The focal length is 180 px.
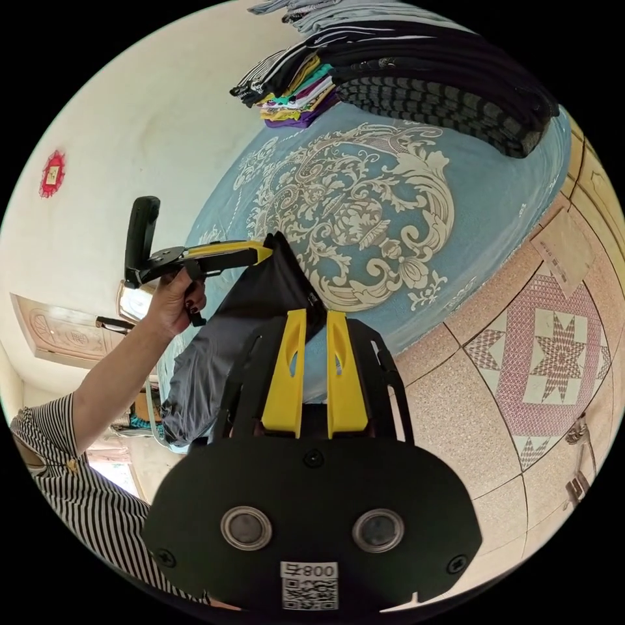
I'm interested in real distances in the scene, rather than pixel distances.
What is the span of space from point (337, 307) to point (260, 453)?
21.3cm

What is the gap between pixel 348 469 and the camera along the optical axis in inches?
1.63

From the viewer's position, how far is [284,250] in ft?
1.049

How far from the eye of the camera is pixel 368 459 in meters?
0.044

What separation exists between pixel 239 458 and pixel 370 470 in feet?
0.129

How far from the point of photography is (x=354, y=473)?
0.040 m

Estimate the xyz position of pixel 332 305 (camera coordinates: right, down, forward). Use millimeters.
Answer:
(31, -16, 256)

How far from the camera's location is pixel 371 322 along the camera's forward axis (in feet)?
0.803

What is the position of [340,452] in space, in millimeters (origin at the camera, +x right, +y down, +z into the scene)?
(9, 41, 46)

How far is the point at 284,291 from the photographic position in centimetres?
31.0

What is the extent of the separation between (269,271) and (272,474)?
1.098 ft

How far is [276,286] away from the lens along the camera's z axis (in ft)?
1.063

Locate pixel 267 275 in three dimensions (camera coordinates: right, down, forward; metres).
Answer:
(-0.083, -0.082, 0.343)

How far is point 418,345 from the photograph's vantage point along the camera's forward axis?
766mm

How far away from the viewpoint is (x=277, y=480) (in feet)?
0.127

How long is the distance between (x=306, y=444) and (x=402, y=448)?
0.031 meters
